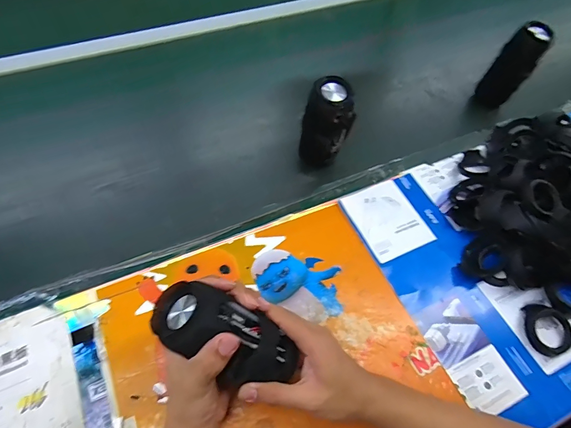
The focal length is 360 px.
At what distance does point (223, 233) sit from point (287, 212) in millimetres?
105

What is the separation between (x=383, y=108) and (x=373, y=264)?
434mm

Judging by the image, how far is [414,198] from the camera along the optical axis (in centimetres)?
59.3

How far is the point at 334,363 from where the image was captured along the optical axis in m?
0.369

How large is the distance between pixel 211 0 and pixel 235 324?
1309 millimetres

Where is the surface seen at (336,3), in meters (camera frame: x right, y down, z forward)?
(0.144, -0.598, 1.032)

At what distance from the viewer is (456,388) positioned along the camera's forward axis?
44.0 centimetres

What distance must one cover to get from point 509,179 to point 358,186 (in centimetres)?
21.7

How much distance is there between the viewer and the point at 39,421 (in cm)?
38.9

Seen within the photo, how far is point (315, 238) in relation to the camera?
0.534m

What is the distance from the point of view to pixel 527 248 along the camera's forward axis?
480 mm

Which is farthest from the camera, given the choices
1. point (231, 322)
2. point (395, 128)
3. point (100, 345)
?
point (395, 128)

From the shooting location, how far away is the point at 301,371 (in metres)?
0.376

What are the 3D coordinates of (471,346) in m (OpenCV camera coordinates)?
(0.238, 0.169, 0.468)

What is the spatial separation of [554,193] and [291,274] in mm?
401

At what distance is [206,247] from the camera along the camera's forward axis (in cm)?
51.8

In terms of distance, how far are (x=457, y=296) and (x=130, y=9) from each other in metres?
1.327

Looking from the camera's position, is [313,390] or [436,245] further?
[436,245]

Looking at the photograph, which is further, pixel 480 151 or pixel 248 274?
pixel 480 151

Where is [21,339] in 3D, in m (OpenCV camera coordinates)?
(-0.322, 0.153, 0.434)

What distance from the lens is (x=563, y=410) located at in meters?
0.432

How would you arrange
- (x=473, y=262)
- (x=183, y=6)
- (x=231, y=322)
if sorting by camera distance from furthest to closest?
(x=183, y=6) > (x=473, y=262) > (x=231, y=322)

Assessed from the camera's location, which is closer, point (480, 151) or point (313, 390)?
point (313, 390)
